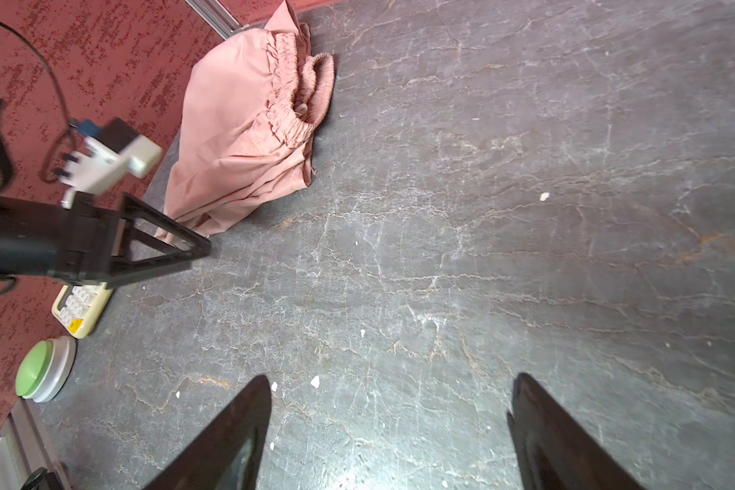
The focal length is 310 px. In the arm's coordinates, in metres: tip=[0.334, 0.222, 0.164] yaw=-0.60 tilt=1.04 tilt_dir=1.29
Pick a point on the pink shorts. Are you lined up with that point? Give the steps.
Pink shorts: pixel (245, 140)
Where the gripper would land if lowered straight down: (488, 394)
Error right in the picture ≈ -0.267 m
Error up in the picture ≈ 0.285 m
Picture right, in the arm's axes = (cos(yaw), sin(yaw)) = (cos(-0.60), sin(-0.60)) = (0.825, -0.565)
Picture up, in the arm's axes = (-sin(yaw), cos(yaw)) = (0.565, 0.825)
Move = error right × picture right + error up × picture up = -0.267 × (0.825, -0.565) + 0.285 × (0.565, 0.825) = (-0.059, 0.386) m
Goal = tip + move = (0.334, 0.222) + (-0.059, 0.386) = (0.275, 0.608) m
Length of the move = √((-0.059)² + 0.386²) = 0.390 m
Lined up (within 0.02 m)? 0.390 ≥ 0.02, so no
